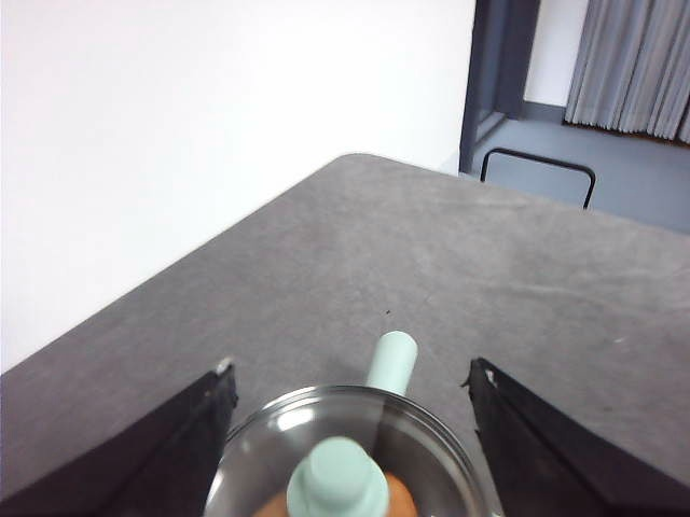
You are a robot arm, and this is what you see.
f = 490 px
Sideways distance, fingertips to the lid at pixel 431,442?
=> Measured sideways from the fingers, the position of the lid at pixel 431,442 is 4.4 cm to the right.
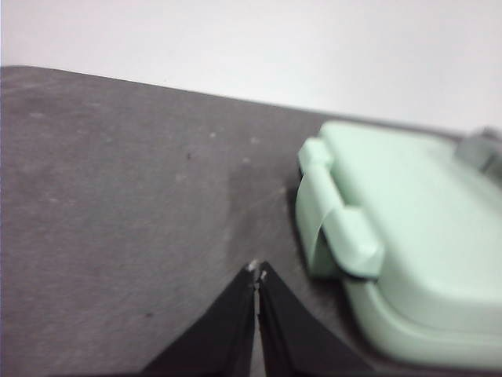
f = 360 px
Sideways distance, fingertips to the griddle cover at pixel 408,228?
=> Measured sideways from the fingers, the position of the griddle cover at pixel 408,228 is 10.0 cm to the right.
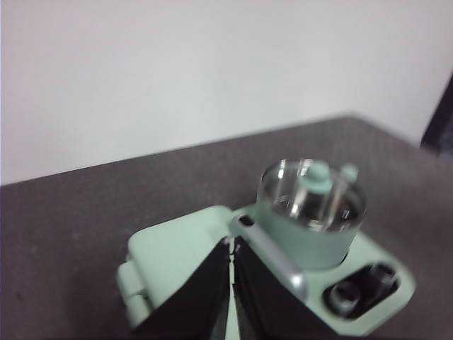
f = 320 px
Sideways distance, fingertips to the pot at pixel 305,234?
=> Measured sideways from the fingers, the position of the pot at pixel 305,234 is 9.5 cm to the right.
